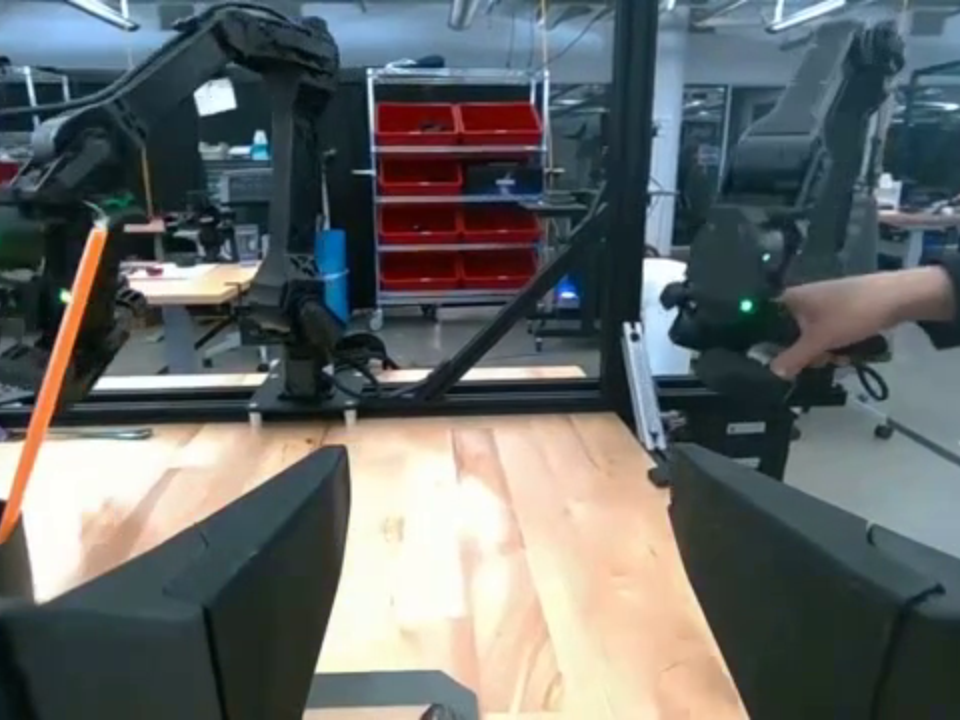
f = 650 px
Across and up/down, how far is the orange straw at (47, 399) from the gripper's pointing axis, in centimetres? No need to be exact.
Move 18 cm left and 5 cm down.
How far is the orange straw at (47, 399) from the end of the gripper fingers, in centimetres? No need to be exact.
That's about 25 cm.
